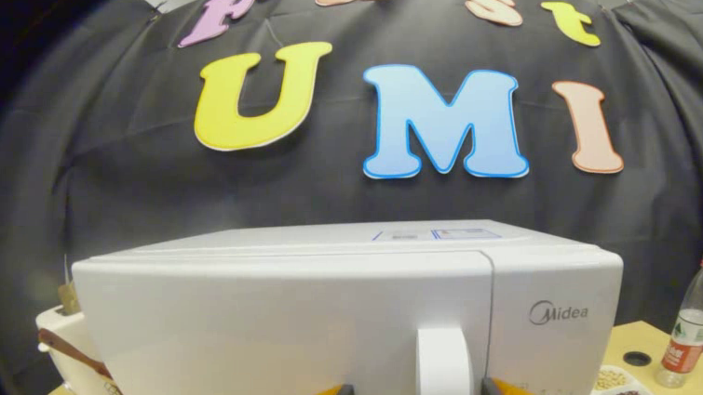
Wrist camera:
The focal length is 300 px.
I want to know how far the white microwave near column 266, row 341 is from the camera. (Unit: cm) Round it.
13

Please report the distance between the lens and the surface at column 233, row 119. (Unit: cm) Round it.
64

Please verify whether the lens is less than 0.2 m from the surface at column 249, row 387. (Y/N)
Y

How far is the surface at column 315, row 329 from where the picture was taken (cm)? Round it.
13

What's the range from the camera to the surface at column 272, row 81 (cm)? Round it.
67

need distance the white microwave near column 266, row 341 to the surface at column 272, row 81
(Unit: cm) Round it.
69

